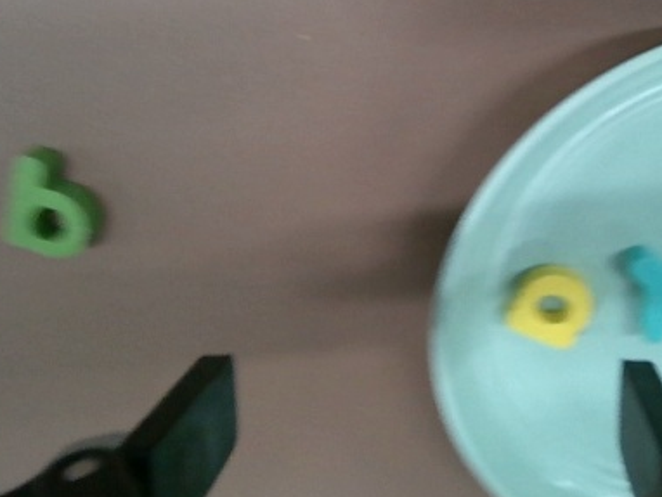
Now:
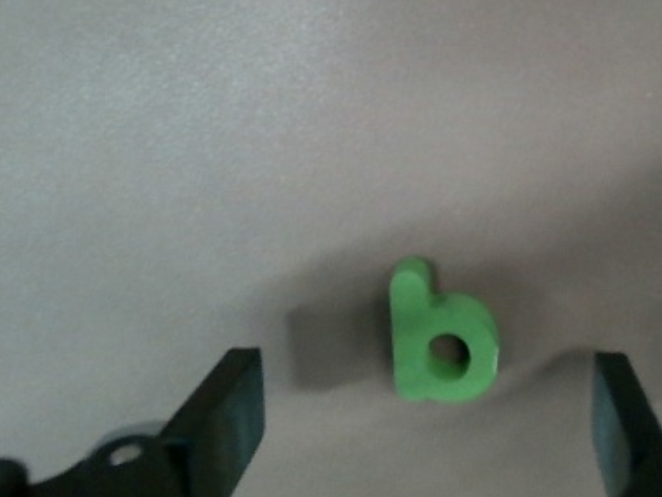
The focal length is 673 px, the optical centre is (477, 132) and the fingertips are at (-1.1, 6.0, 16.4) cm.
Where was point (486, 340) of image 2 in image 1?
[83, 221]
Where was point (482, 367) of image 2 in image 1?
[76, 239]
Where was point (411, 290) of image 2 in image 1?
[30, 171]
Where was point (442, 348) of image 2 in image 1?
[47, 217]
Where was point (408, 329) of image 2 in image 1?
[19, 197]
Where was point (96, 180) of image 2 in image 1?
out of view
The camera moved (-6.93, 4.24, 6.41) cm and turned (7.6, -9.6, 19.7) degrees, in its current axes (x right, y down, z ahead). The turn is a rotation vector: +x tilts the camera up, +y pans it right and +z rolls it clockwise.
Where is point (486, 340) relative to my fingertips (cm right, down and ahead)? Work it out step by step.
Match in image 1: (83, 221)
Lens distortion: small
Corrected for the turn = (83, 221) rotated by (-7.6, 9.6, -19.7) degrees = (273, 408)
Disparity in x = 273 - 486 = -213 px
Pixels from centre = 273 - 477 = -204 px
Depth = (focal length × move right - pixels from centre × move ahead) / disparity = (673 × (-6.93) - (-204) × 6.41) / (-213) = (-4663.89 - (-1307.64)) / (-213) = -3356.25 / (-213) = 15.8 cm
Right of the camera = (x - centre x) × depth / focal length = (486 - 477) × 15.8 / 673 = 0.2 cm
Down from the camera = (y - centre y) × depth / focal length = (340 - 132) × 15.8 / 673 = 4.9 cm
Offset = (right, down, depth) - fingertips = (0.2, 4.9, 15.8) - (-1.1, 6.0, 16.4) = (1.3, -1.1, -0.6) cm
Would the fingertips close on that exact spot? maybe
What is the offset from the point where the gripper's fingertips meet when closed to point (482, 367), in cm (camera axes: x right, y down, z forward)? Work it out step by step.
Match in image 1: (76, 239)
Lens distortion: small
Corrected for the turn = (76, 239) rotated by (-7.6, 9.6, -19.7) degrees = (272, 427)
Disparity in x = 272 - 482 = -210 px
Pixels from centre = 272 - 477 = -205 px
Depth = (focal length × move right - pixels from centre × move ahead) / disparity = (673 × (-6.93) - (-205) × 6.41) / (-210) = (-4663.89 - (-1314.05)) / (-210) = -3349.84 / (-210) = 16.0 cm
Right of the camera = (x - centre x) × depth / focal length = (482 - 477) × 16.0 / 673 = 0.1 cm
Down from the camera = (y - centre y) × depth / focal length = (367 - 132) × 16.0 / 673 = 5.6 cm
Offset = (right, down, depth) - fingertips = (0.1, 5.6, 16.0) - (-1.1, 6.0, 16.4) = (1.2, -0.4, -0.4) cm
Would the fingertips close on that exact spot? yes
